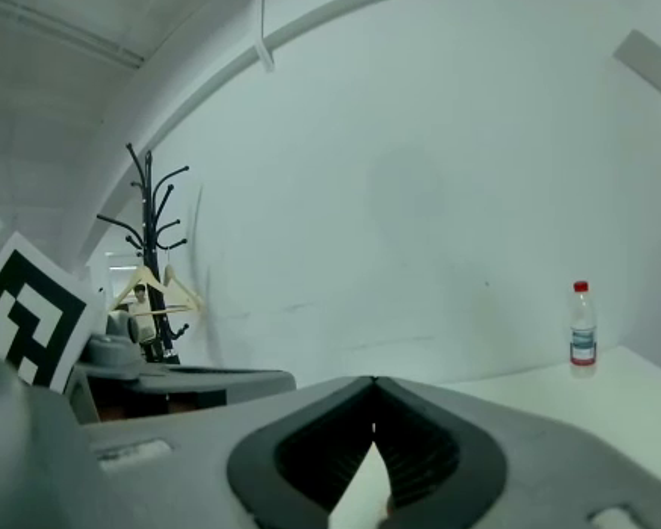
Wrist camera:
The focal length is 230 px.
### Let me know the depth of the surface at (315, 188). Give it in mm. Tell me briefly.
Seen from the camera, the surface at (315, 188) lies at a depth of 725mm.

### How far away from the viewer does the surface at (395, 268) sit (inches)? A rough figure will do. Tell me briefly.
The surface at (395, 268) is at a depth of 24in.

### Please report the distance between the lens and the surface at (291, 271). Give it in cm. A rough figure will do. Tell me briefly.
The surface at (291, 271) lies at roughly 78cm from the camera.

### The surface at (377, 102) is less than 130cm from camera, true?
yes

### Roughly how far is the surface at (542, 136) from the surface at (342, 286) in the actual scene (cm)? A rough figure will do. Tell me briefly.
As the crow flies, the surface at (542, 136) to the surface at (342, 286) is 73cm.

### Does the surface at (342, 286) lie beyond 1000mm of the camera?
no

